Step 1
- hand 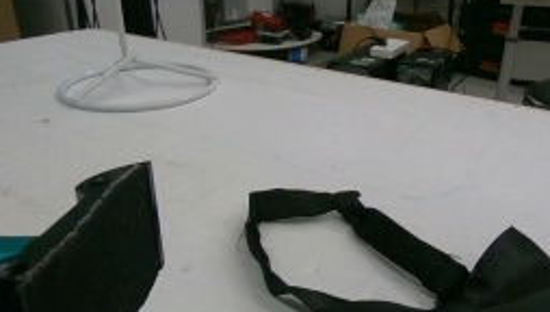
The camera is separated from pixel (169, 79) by 47 centimetres.
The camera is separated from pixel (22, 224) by 24 centimetres.
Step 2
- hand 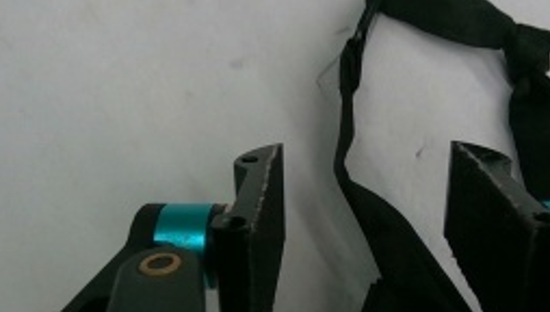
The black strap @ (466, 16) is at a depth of 13 centimetres.
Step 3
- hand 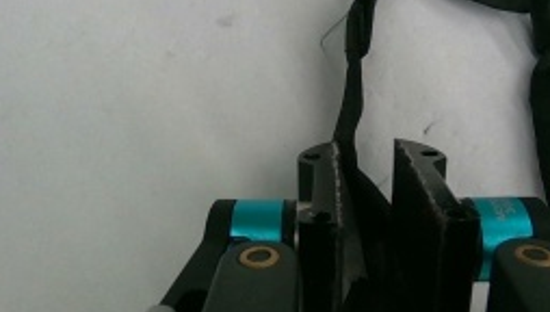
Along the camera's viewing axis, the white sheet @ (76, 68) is 11 centimetres out.
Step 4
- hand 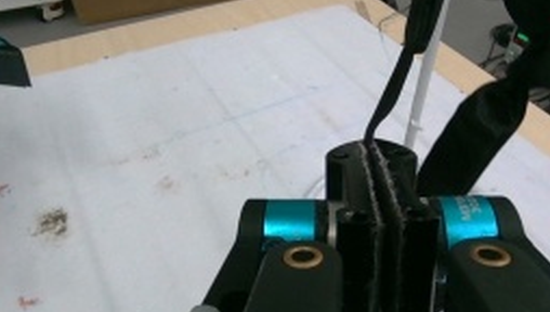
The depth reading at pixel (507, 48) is 165 centimetres.
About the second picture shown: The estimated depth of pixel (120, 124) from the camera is 13 centimetres.
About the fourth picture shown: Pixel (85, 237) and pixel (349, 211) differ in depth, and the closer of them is pixel (349, 211).
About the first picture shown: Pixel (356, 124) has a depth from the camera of 36 centimetres.
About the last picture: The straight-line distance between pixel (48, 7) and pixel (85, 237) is 188 centimetres.
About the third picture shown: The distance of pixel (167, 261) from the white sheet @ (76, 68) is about 5 centimetres.
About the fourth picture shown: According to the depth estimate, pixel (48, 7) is 191 centimetres from the camera.
